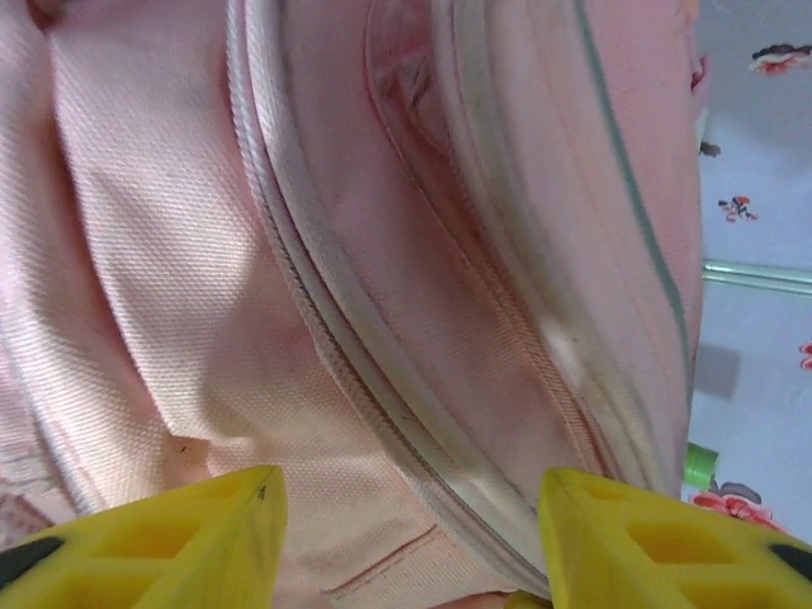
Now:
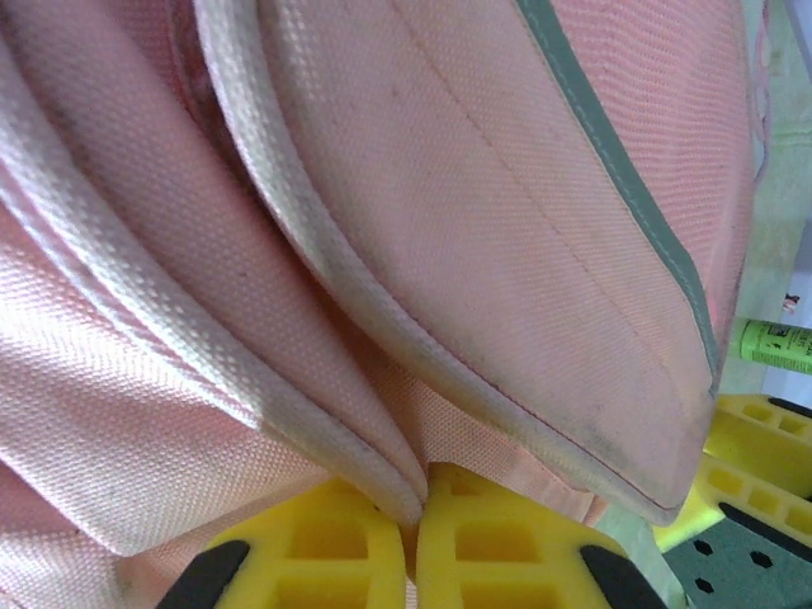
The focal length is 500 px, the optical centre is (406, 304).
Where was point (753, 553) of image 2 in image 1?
out of view
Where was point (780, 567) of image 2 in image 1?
out of view
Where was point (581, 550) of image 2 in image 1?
on the gripper
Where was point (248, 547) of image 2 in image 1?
on the gripper
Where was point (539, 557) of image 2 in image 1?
on the gripper
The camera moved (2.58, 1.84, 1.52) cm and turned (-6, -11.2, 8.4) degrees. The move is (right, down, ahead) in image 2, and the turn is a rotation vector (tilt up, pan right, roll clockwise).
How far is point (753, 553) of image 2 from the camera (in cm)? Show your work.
Match in image 1: out of view, so can't triangulate
Depth ≈ 16.3 cm
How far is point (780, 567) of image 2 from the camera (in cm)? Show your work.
Match in image 1: out of view, so can't triangulate
Depth ≈ 15.6 cm
